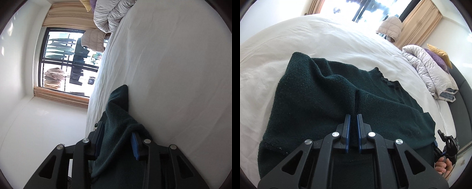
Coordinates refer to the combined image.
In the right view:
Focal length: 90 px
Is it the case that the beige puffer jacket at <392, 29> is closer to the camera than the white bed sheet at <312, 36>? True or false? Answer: false
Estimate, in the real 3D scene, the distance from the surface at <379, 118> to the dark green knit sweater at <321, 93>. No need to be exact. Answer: 11 cm
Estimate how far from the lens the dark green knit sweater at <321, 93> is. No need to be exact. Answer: 13 cm
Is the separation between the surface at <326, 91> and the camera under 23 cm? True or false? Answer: true
